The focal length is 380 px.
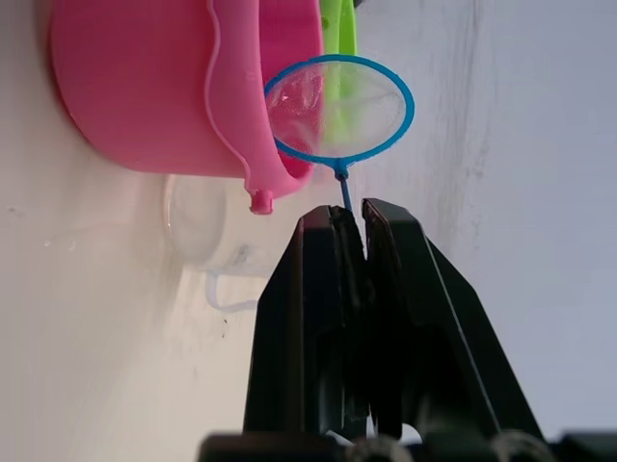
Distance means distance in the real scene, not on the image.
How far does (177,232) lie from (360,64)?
0.483 ft

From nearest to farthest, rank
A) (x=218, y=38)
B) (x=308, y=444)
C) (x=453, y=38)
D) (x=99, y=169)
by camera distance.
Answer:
1. (x=308, y=444)
2. (x=218, y=38)
3. (x=99, y=169)
4. (x=453, y=38)

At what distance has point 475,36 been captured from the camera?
0.62 meters

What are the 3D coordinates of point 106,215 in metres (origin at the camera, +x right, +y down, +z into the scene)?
(-0.097, -0.006, 0.180)

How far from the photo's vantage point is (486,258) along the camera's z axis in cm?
68.5

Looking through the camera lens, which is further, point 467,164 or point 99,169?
point 467,164

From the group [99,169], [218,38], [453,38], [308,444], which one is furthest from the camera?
[453,38]

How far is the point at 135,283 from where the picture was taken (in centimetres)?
20.8

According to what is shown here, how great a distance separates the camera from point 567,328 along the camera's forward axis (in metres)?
0.66

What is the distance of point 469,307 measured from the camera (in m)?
0.06

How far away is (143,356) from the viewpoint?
22.0 centimetres

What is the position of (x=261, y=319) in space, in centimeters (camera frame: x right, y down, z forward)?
(-0.8, 1.6, 6.6)

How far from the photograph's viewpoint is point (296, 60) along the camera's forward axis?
21.7cm

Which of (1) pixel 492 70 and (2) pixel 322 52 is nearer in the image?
(2) pixel 322 52

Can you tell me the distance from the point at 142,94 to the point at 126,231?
0.08 metres

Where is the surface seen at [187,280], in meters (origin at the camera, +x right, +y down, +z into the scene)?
(-0.082, 0.036, 0.257)

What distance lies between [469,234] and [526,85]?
26.6 cm

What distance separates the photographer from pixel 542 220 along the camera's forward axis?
0.65 metres

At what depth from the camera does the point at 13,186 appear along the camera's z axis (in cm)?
13.5

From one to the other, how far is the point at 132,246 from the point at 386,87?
155mm

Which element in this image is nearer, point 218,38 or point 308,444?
point 308,444

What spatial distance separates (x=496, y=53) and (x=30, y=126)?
0.69m

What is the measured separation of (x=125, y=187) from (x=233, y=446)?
16.9 cm
